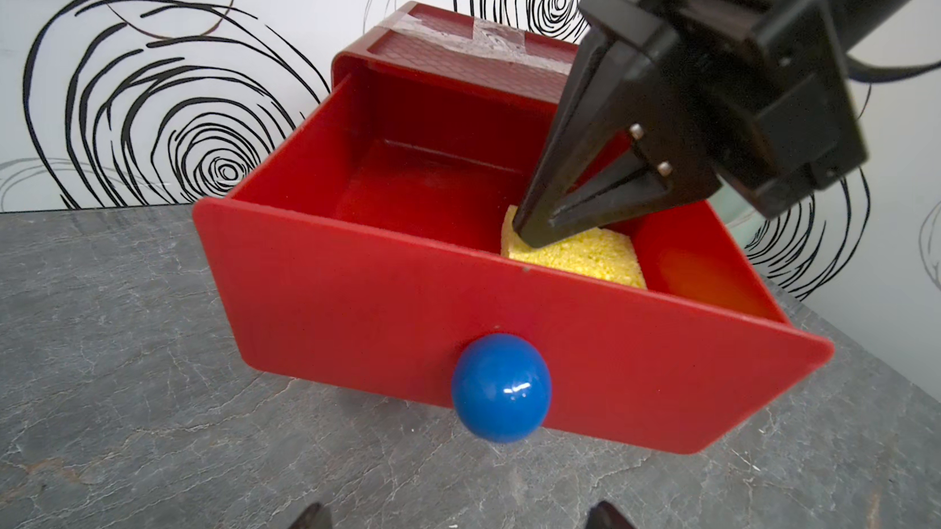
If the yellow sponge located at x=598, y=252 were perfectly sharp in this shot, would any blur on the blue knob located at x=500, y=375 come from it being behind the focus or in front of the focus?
in front of the focus

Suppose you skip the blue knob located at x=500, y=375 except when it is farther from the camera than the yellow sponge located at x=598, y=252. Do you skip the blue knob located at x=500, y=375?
yes

